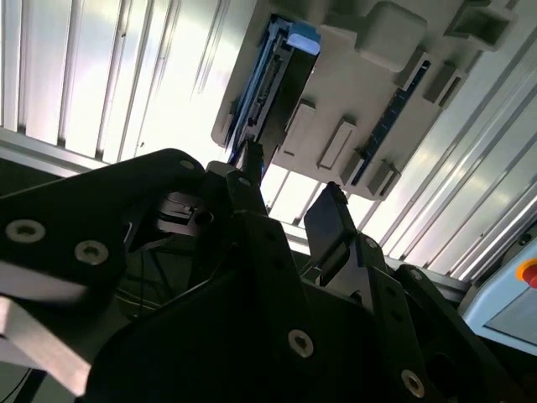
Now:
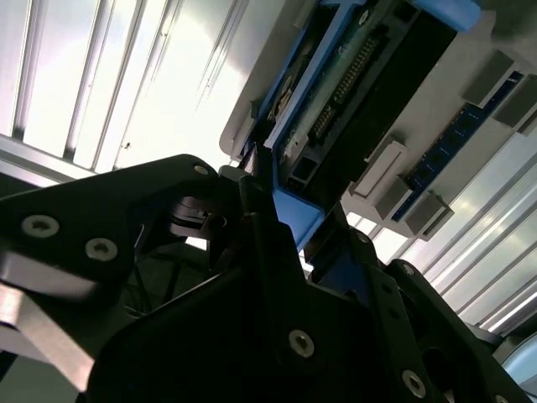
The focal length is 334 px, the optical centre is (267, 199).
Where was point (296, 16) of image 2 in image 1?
[257, 35]
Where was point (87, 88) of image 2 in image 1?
[109, 103]
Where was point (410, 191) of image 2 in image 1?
[362, 160]
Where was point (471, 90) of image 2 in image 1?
[400, 77]
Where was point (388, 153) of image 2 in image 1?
[342, 132]
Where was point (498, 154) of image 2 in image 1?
[435, 125]
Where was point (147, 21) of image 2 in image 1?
[149, 50]
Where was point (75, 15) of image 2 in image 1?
[97, 51]
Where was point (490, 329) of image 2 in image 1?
[460, 278]
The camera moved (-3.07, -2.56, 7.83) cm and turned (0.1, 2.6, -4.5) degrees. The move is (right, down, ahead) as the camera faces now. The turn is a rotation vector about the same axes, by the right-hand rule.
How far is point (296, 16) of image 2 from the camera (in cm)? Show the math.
Match in image 1: (257, 35)
Lens distortion: small
With the camera's turn undone = (257, 35) rotated by (-0.1, -2.6, 4.5) degrees = (255, 35)
Shift in x = 255 − 296 = -41 px
Pixels from centre = 255 − 267 = -12 px
Depth = (focal length × move right − pixels from centre × move ahead) ÷ shift = (334 × (-3.07) − (-12) × 7.83) ÷ (-41) = (-1025.38 − (-93.96)) ÷ (-41) = -931.42 ÷ (-41) = 22.7 cm
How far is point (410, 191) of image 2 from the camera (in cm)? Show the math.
Match in image 1: (362, 160)
Lens distortion: small
With the camera's turn undone = (362, 160) rotated by (-0.1, -2.6, 4.5) degrees = (349, 168)
Shift in x = 349 − 410 = -61 px
Pixels from centre = 349 − 267 = 82 px
Depth = (focal length × move right − pixels from centre × move ahead) ÷ shift = (334 × (-3.07) − 82 × 7.83) ÷ (-61) = (-1025.38 − 642.06) ÷ (-61) = -1667.44 ÷ (-61) = 27.3 cm
